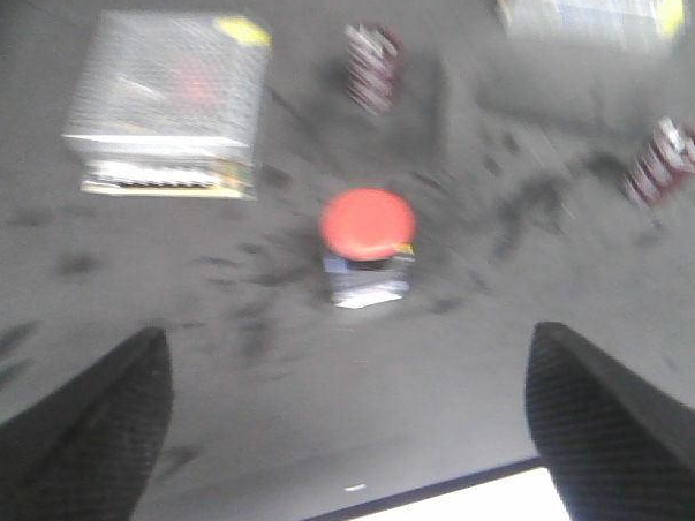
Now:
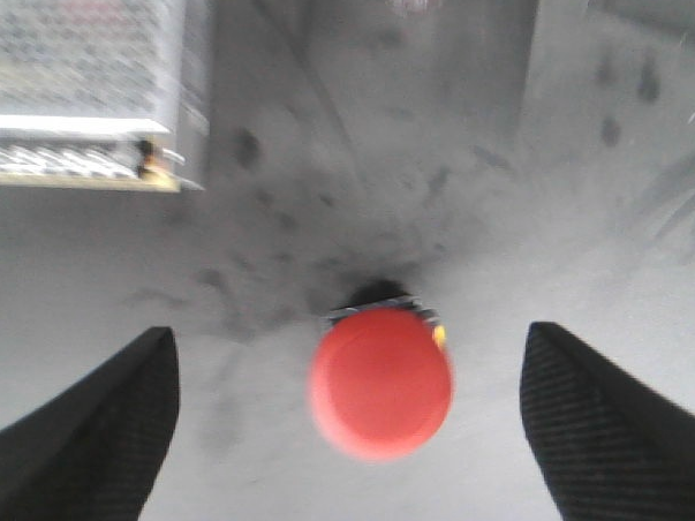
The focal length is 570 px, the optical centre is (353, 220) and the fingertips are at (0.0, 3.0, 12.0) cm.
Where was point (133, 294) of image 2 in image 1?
[202, 259]
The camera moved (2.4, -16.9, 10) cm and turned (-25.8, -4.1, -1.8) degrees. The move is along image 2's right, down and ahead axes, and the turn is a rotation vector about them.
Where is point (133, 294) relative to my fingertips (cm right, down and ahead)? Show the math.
In image 1: (202, 259)
Lens distortion: small
Without the rotation = (202, 259) rotated by (25.8, 4.1, 1.8) degrees = (239, -12)
Disparity in y = -12 - 294 = -306 px
Pixels from centre = -12 - 220 = -232 px
Depth = (focal length * move down - pixels from centre * move ahead) / disparity = (570 * (-16.9) - (-232) * 10) / (-306) = (-9633 - (-2320)) / (-306) = -7313 / (-306) = 23.9 cm
Right of the camera = (x - centre x) * depth / focal length = (133 - 353) * 23.9 / 570 = -9.2 cm
Down from the camera = (y - centre y) * depth / focal length = (294 - 220) * 23.9 / 570 = 3.1 cm
From the fingertips = (right, down, depth) - fingertips = (-9.2, 3.1, 23.9) - (0.0, 3.0, 12.0) = (-9.2, 0.1, 11.9) cm
Between the fingers? no
